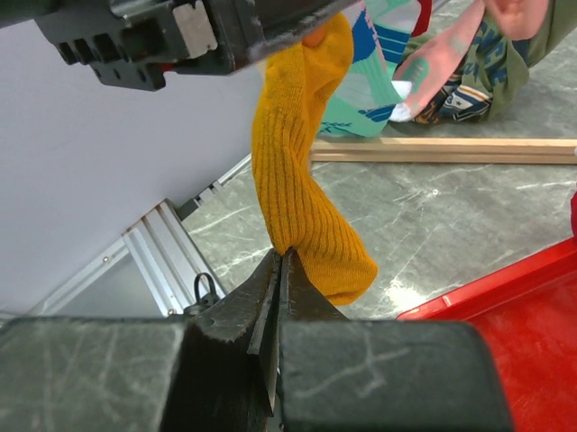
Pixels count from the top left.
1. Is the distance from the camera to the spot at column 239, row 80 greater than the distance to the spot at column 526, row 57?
yes
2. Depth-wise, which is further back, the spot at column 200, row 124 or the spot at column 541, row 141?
the spot at column 200, row 124
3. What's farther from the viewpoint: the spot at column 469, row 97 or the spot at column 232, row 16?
the spot at column 469, row 97
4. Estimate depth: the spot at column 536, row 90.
49.3 centimetres
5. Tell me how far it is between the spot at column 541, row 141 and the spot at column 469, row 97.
9.9 centimetres
